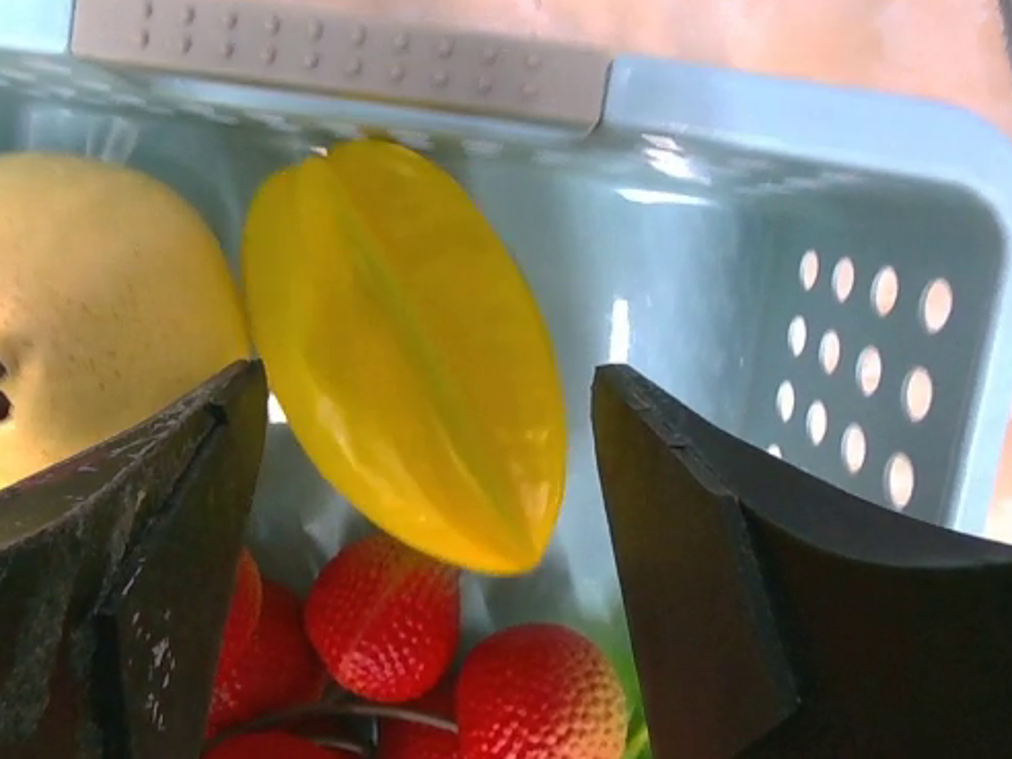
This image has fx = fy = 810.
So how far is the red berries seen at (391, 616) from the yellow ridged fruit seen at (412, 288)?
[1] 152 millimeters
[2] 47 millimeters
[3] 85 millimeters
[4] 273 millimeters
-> [3] 85 millimeters
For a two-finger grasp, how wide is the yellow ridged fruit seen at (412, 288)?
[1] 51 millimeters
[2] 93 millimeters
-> [1] 51 millimeters
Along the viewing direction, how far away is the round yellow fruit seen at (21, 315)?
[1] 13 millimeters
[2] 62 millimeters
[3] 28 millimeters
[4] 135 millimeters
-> [4] 135 millimeters
